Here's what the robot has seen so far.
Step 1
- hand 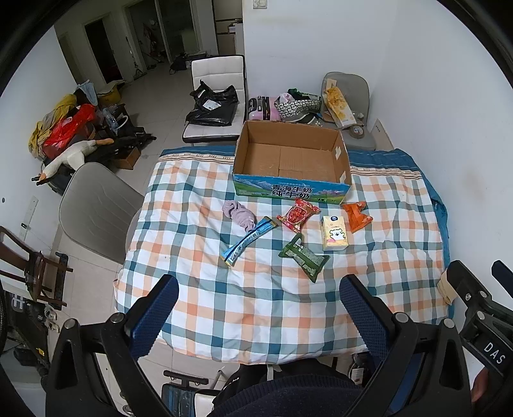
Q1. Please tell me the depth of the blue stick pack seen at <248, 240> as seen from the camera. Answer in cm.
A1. 51.5 centimetres

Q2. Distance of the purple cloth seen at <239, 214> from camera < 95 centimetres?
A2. yes

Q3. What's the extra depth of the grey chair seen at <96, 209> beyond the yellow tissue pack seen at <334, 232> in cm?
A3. 15.7 centimetres

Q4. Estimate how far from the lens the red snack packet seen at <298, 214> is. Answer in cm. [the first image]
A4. 54.6 centimetres

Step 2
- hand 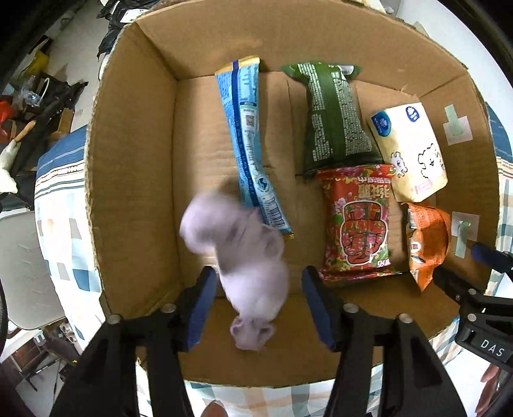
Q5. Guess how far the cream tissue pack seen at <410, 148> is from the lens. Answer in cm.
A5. 12.8 centimetres

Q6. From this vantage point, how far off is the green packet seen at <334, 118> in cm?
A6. 13.4 centimetres

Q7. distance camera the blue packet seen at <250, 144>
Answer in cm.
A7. 14.7 centimetres

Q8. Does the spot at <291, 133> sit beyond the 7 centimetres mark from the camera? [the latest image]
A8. yes

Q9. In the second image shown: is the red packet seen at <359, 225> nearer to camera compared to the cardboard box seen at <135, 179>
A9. no

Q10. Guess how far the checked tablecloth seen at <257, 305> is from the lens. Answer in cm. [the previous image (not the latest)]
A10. 45.0 centimetres

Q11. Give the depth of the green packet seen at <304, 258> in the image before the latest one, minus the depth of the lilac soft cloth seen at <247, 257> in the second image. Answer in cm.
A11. 34.3 centimetres

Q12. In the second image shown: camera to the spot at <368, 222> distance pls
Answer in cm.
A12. 15.4 centimetres

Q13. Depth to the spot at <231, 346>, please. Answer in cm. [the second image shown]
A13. 11.6 centimetres

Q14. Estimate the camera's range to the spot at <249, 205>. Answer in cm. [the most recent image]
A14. 15.7 centimetres

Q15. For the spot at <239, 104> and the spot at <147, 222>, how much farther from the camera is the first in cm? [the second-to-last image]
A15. 75.4 centimetres

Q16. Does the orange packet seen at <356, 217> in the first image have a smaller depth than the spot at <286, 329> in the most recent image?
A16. no

